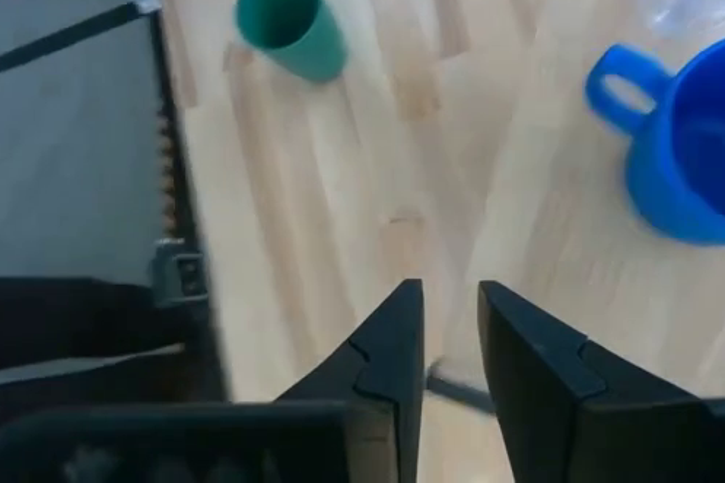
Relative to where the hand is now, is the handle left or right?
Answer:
right
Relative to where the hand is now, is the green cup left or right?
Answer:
left
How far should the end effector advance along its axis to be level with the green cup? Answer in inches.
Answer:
15.1
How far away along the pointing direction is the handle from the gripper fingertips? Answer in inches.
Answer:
4.8
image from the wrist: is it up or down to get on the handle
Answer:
up
